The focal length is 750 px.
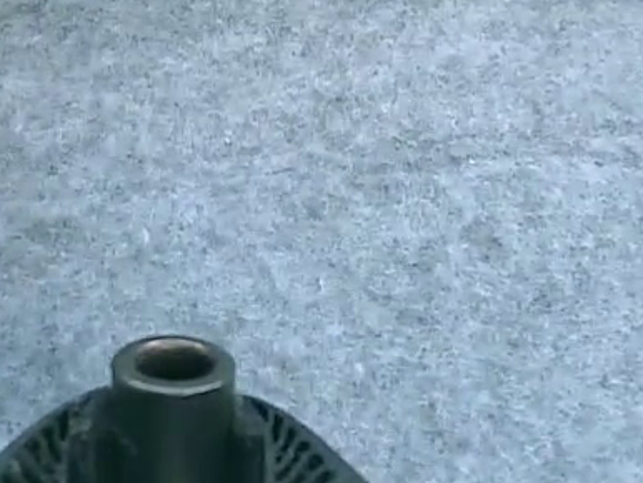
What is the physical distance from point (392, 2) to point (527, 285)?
0.088m

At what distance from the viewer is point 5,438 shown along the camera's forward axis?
0.543 feet

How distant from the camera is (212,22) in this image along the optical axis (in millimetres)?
211

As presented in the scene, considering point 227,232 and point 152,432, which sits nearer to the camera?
point 152,432

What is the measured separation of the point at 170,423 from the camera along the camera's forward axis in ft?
0.345

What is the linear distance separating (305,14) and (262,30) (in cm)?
1.3

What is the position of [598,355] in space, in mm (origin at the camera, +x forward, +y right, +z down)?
(184, 64, 27)

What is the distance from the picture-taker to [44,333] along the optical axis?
175mm

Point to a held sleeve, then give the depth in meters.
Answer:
[170,458], 0.107 meters

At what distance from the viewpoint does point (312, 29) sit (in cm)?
21.2

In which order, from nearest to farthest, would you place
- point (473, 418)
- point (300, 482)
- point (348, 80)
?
point (300, 482), point (473, 418), point (348, 80)

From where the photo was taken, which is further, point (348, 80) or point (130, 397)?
point (348, 80)

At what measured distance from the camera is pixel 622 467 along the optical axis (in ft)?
0.572

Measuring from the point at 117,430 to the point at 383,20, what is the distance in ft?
0.482

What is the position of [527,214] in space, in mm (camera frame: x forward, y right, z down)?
(196, 51, -7)

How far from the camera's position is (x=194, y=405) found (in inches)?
4.16

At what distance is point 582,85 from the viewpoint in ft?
0.694

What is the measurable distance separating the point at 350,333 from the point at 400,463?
0.031m
